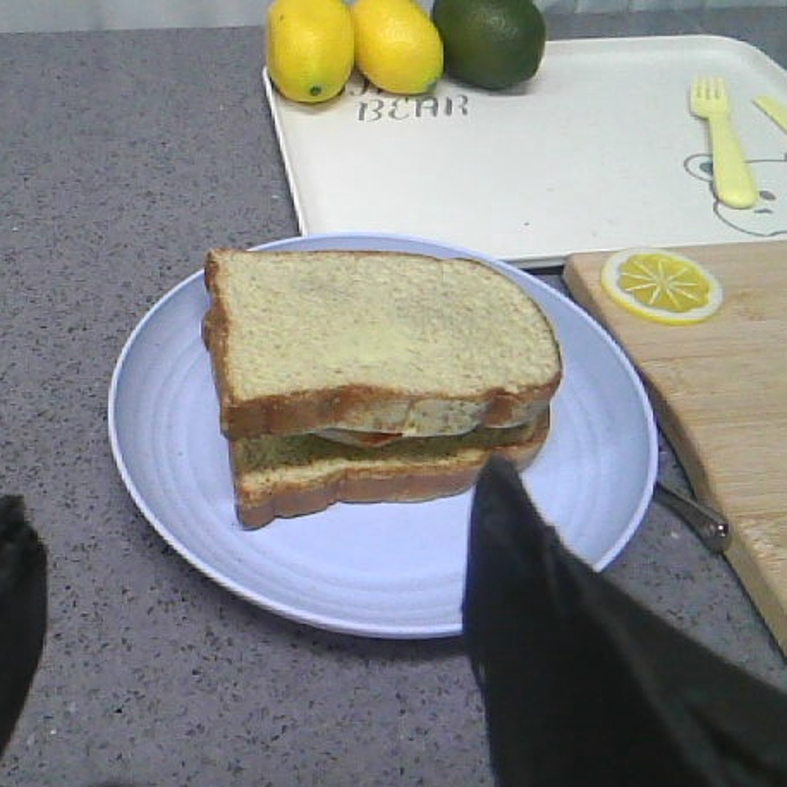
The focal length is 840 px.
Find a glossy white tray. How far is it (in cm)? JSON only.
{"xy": [578, 162], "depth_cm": 54.4}
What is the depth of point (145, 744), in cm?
28.2
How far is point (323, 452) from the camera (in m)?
0.342
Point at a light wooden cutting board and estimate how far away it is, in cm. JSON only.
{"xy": [731, 378], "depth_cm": 38.5}
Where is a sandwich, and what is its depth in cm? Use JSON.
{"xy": [377, 373], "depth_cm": 32.1}
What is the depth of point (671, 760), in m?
0.070
